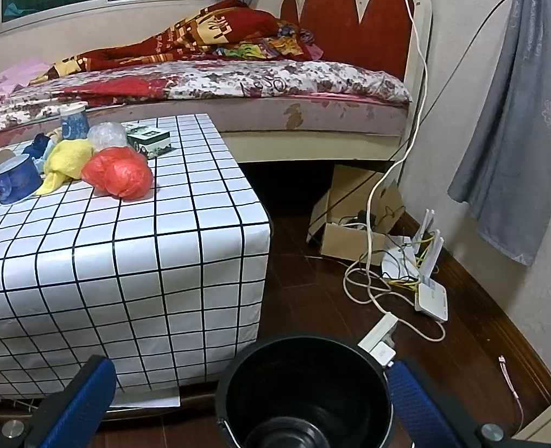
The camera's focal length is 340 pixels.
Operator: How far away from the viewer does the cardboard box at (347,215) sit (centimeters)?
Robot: Around 121.0 centimeters.
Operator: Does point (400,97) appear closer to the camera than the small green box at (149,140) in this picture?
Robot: No.
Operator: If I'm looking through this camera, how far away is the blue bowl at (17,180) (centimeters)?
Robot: Around 37.2 centimeters.
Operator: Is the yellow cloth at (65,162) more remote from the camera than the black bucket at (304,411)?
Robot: No.
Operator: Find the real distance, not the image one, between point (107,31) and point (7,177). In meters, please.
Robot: Around 1.969 meters.
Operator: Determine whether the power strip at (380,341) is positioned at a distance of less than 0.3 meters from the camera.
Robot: No.
